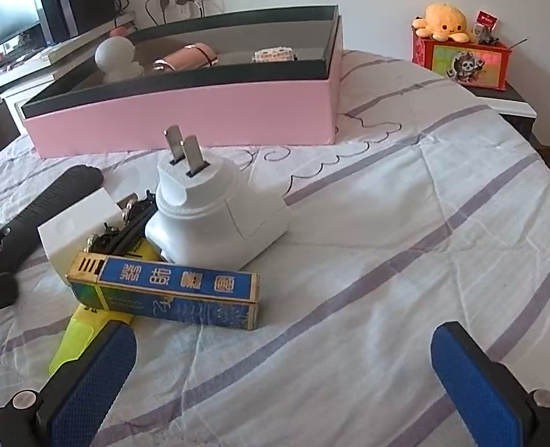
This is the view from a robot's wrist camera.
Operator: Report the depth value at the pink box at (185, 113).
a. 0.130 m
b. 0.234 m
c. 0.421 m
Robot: b
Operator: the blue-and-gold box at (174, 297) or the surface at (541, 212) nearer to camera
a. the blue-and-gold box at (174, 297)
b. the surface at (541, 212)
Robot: a
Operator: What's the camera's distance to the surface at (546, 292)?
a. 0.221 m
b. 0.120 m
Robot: b
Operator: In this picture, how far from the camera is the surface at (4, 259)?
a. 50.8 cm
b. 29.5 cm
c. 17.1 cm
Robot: c
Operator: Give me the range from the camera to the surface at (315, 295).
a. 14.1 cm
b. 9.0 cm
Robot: a
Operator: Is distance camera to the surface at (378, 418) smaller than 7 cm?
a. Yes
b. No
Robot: b
